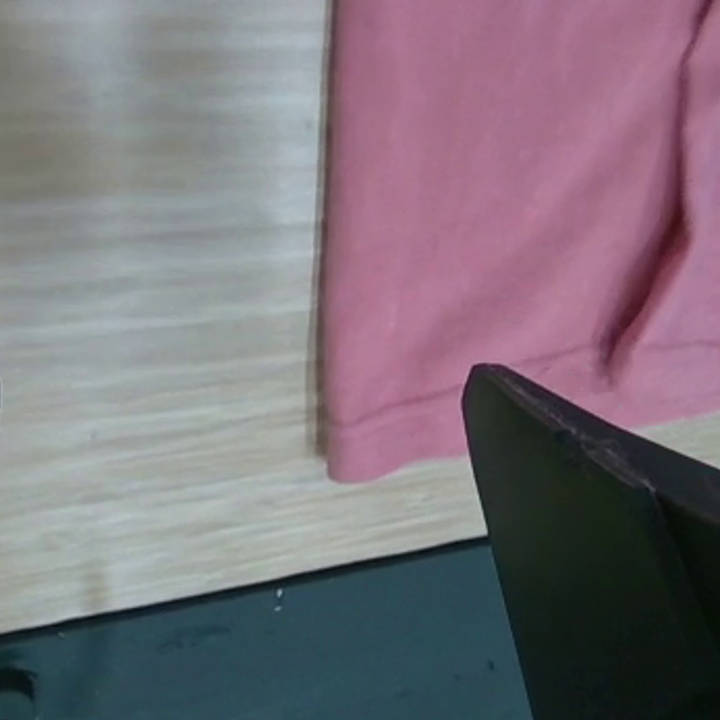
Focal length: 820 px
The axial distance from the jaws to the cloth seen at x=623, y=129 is 0.124 meters.
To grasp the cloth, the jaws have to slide right.
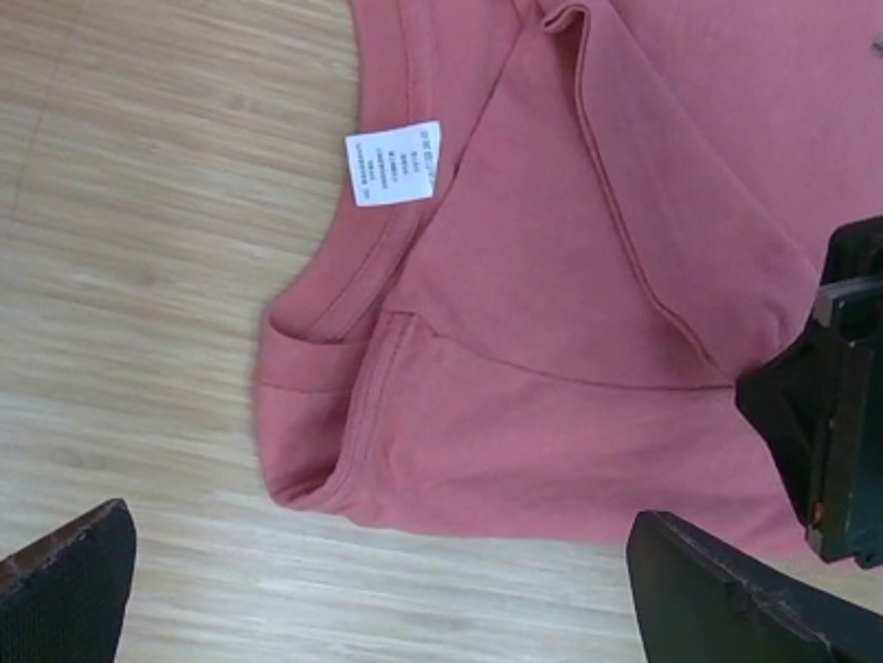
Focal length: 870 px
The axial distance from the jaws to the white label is 0.189 meters.
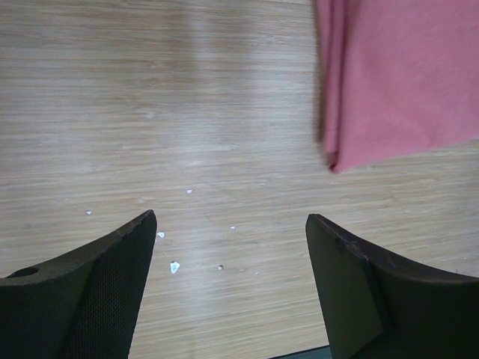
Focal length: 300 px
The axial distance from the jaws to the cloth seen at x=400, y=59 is 0.137 meters.
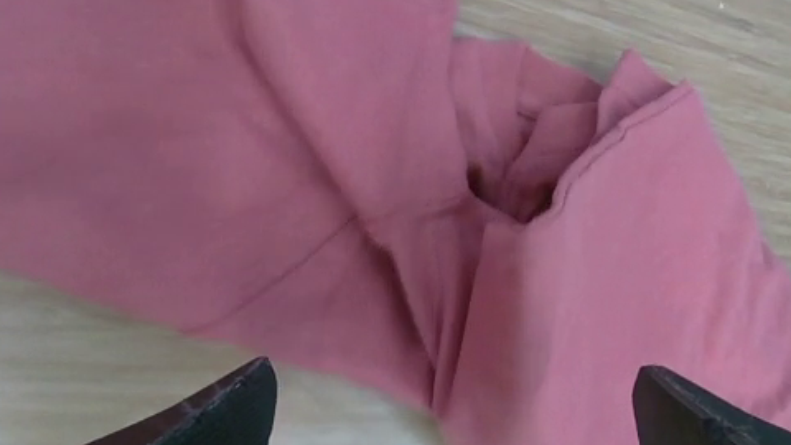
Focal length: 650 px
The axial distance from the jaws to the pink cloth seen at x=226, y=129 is 0.107 meters.
